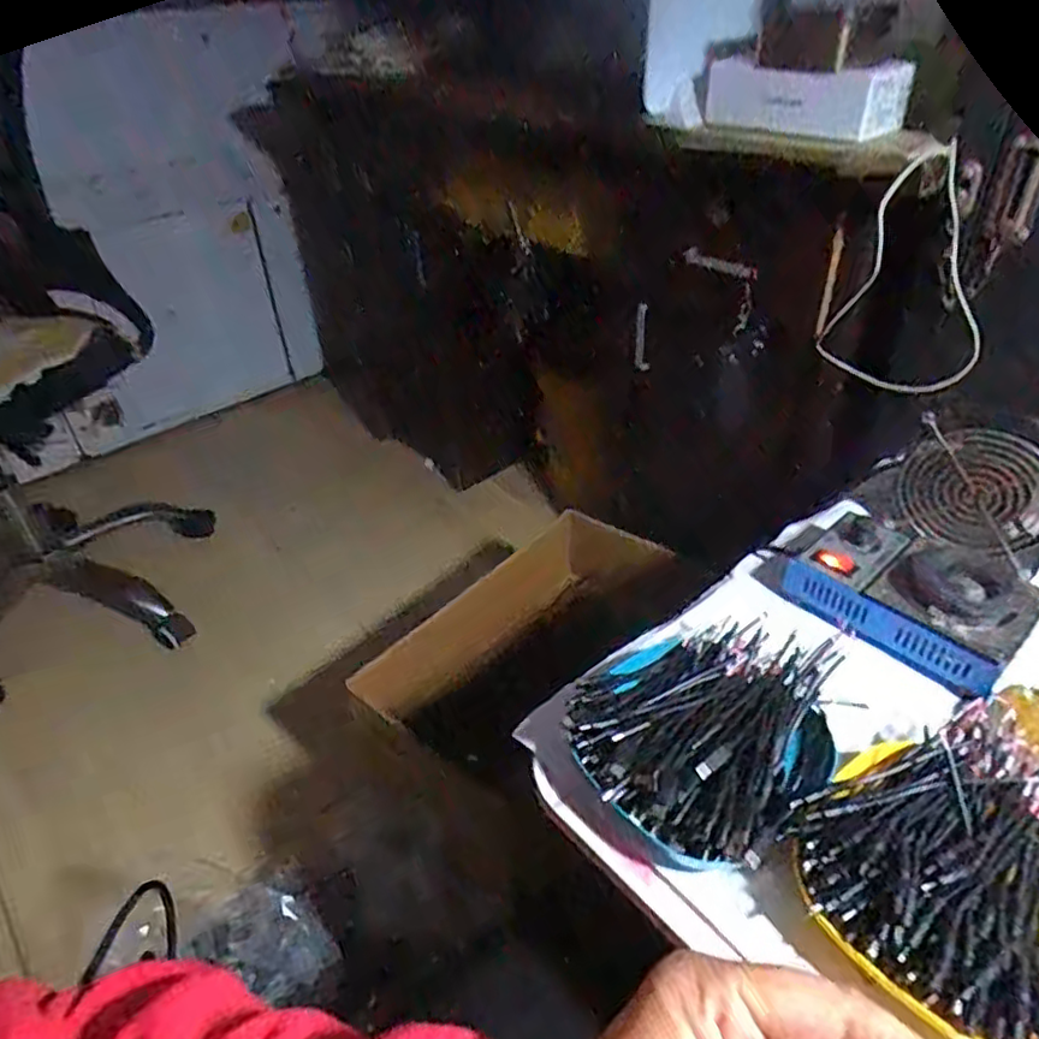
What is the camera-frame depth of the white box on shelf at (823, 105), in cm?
72.2
